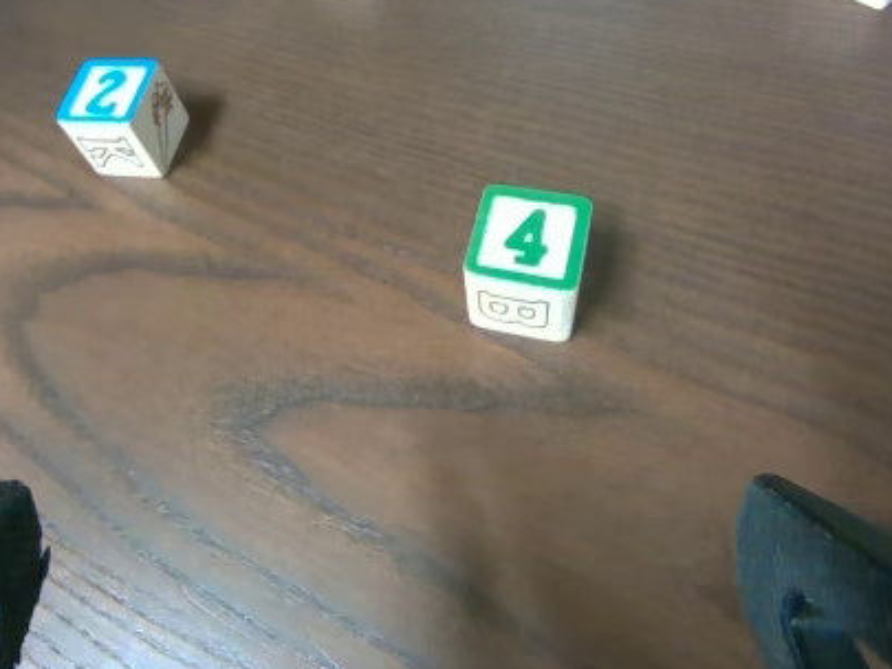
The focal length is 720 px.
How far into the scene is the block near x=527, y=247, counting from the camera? It's roughly 19 cm from the lens.
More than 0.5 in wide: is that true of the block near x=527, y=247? yes
